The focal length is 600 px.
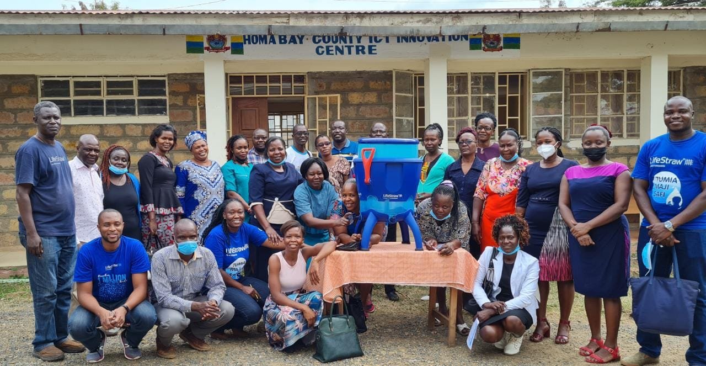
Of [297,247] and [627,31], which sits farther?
[627,31]

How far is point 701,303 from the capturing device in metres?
3.88

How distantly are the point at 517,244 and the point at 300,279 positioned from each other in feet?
5.56

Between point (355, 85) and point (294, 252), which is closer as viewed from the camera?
point (294, 252)

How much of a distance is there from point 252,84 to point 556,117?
4.85 m

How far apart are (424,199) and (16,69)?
6790 mm

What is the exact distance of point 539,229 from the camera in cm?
473

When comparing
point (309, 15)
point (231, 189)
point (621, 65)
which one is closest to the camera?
point (231, 189)

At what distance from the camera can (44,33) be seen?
24.8 ft

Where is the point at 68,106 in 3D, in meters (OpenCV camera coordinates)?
(-4.32, -1.16, 9.07)

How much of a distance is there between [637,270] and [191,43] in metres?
6.54

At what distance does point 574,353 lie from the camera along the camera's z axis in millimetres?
4516

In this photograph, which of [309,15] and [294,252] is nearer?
[294,252]

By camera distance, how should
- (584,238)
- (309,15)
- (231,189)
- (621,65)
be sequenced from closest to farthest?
(584,238) → (231,189) → (309,15) → (621,65)

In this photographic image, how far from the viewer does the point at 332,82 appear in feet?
30.4

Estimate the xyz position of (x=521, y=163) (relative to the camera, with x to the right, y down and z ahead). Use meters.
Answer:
(1.41, -0.16, 5.02)

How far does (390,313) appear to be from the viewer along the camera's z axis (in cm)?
567

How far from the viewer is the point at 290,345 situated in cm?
448

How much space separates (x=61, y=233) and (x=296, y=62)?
510 cm

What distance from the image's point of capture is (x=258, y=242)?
4.97m

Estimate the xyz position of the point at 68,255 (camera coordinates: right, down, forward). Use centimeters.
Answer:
(-209, 53, 441)

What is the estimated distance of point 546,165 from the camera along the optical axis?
4699mm

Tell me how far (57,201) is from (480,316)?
3.15 metres
